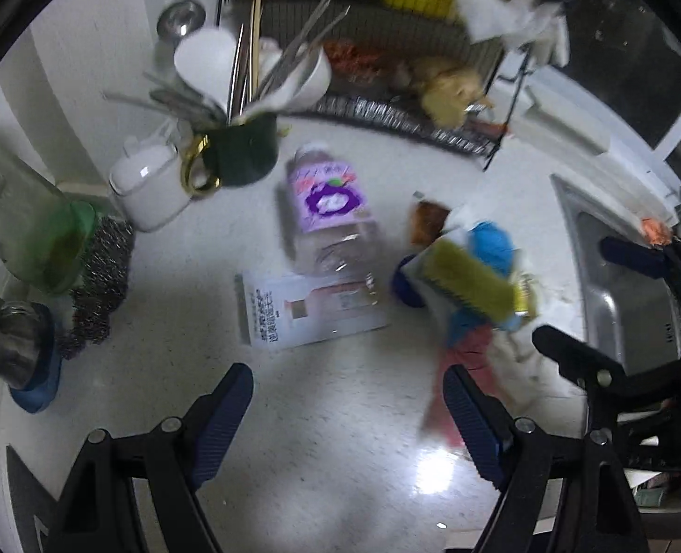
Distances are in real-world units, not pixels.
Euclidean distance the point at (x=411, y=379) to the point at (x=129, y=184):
0.30 m
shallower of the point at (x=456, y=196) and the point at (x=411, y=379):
The point at (x=411, y=379)
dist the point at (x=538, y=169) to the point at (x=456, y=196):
0.22 m
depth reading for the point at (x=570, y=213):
0.32 m
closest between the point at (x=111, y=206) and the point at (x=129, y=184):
The point at (x=129, y=184)
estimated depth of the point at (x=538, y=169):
0.36 m
